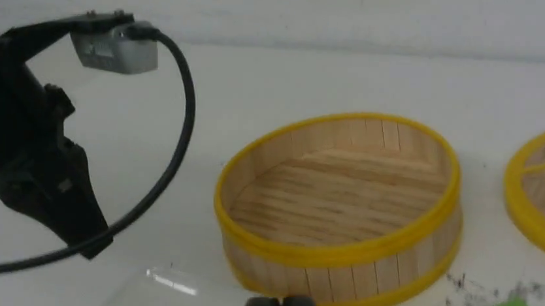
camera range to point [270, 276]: 0.48 metres.
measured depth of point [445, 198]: 0.47 metres.
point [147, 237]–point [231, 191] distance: 0.13 metres.
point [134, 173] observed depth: 0.76 metres.
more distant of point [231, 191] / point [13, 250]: Point [13, 250].
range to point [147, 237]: 0.63 metres.
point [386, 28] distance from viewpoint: 0.89 metres.
